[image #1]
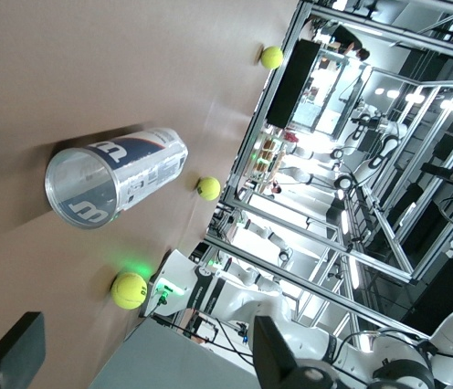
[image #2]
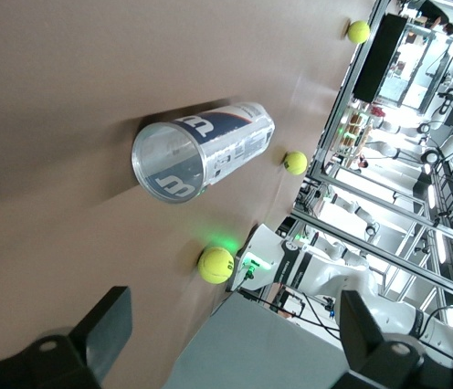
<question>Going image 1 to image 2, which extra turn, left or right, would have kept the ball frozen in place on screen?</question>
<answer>Right.</answer>
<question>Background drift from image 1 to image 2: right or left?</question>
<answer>Right.</answer>
